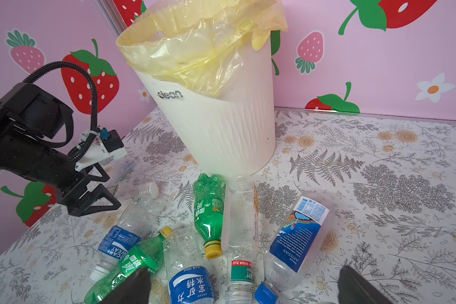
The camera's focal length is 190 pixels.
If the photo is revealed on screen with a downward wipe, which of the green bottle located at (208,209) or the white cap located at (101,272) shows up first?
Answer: the green bottle
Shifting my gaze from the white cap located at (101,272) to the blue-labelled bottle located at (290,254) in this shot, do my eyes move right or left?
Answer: right
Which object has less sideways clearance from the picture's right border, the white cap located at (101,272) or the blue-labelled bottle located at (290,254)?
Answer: the blue-labelled bottle
